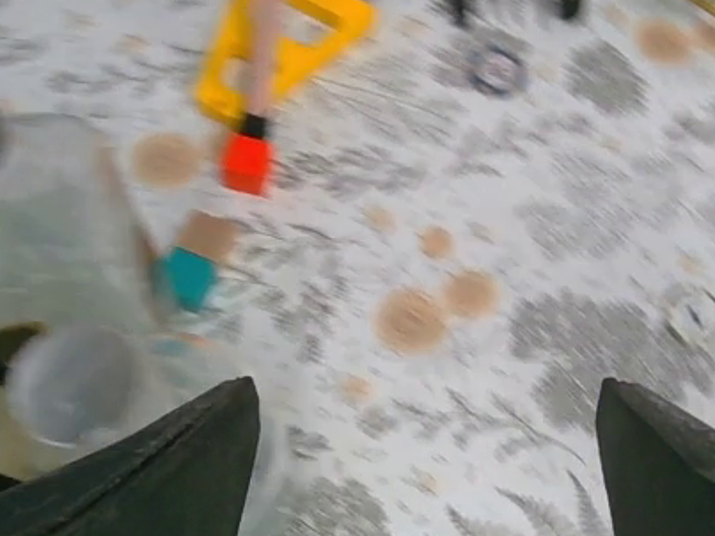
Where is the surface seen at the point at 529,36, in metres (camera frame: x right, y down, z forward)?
(0.123, -0.164, 0.538)

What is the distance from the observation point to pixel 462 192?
48.7cm

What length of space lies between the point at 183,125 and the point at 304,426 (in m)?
0.208

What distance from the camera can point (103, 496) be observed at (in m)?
0.088

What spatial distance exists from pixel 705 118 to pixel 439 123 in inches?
7.50

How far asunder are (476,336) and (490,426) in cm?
5.5

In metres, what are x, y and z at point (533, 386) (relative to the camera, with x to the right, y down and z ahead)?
(0.104, 0.069, 0.438)

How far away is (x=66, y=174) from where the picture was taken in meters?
0.262

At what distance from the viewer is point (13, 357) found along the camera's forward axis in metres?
0.297

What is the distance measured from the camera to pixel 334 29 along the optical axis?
52.4 centimetres

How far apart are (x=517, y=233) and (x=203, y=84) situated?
21.8 centimetres

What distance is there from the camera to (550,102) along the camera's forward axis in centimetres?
51.7

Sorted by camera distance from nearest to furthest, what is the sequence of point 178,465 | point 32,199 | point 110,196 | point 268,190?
point 178,465 < point 32,199 < point 110,196 < point 268,190

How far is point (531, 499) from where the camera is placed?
1.355ft

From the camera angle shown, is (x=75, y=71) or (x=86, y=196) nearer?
(x=86, y=196)

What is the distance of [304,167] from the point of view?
489mm

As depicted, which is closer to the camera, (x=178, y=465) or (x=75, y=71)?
(x=178, y=465)

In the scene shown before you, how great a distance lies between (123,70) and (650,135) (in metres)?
0.352

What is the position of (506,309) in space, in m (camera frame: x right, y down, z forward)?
(0.091, 0.025, 0.456)

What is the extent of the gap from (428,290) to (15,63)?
0.300 m

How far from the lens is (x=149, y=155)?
488mm

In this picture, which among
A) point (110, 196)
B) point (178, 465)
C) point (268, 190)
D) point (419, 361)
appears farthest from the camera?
point (268, 190)
